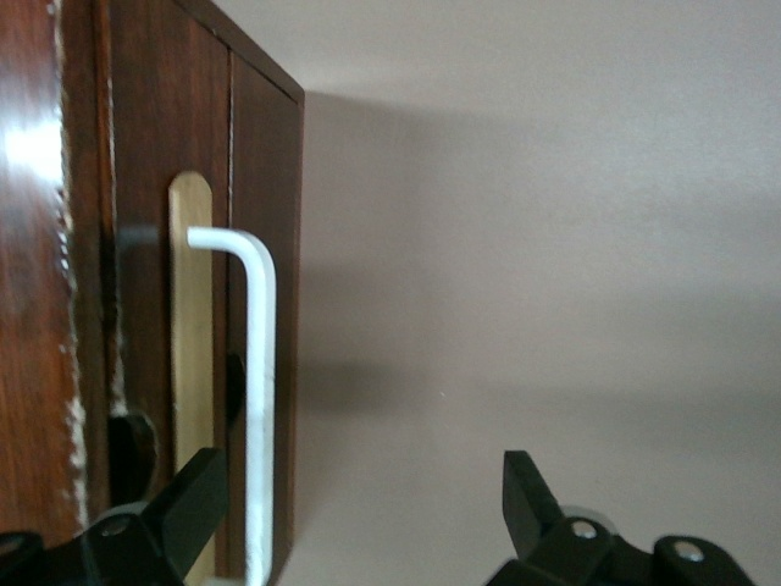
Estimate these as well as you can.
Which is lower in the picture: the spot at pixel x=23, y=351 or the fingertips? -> The fingertips
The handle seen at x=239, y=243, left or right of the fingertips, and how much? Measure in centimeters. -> 4.8 centimeters left
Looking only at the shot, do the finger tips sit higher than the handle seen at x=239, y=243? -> No
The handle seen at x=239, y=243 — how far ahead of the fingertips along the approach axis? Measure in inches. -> Around 0.9 inches
